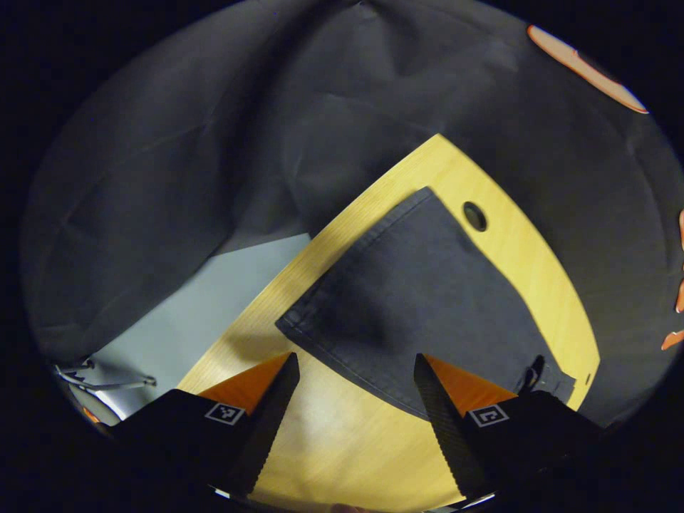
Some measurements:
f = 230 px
Point (523, 221) sits 35.9cm from the camera.
The straight-line distance between the jeans at (415, 300) and point (504, 162) is 40.0cm.
Looking through the camera, the jeans at (415, 300) is about 22.3cm away.
As the crow flies, point (273, 107) to point (234, 275) is 73.6cm.
The depth of point (234, 275) is 87.8cm.
Seen from the camera, point (504, 158) lies at a depth of 34.0cm.
Straight-line distance, point (504, 158) to point (167, 238): 82.3cm.
